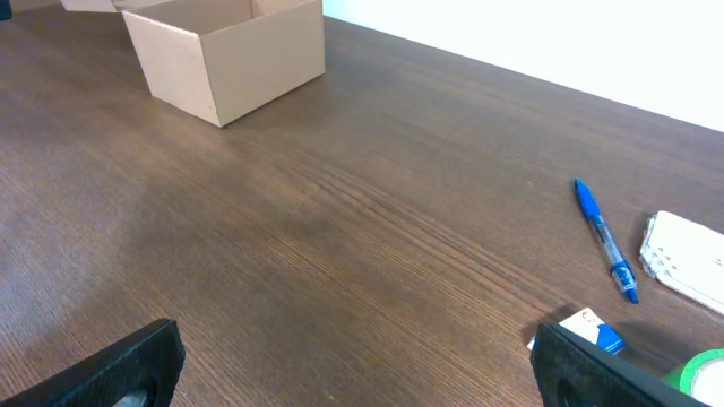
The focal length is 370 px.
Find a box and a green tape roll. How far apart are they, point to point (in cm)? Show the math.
Box: pixel (230, 51), depth ≈ 38.7 cm
Green tape roll: pixel (695, 379), depth ≈ 18.6 cm
Gap across the image ≈ 39.6 cm
Depth gap = 38.7 - 18.6 = 20.1 cm
Straight-line distance = sqrt(gap across the image^2 + depth gap^2) = sqrt(39.6^2 + 20.1^2) = 44.4 cm
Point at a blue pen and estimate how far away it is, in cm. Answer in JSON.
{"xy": [622, 275], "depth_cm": 28.3}
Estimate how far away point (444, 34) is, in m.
0.626
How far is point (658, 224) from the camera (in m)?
0.315
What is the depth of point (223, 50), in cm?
37.9
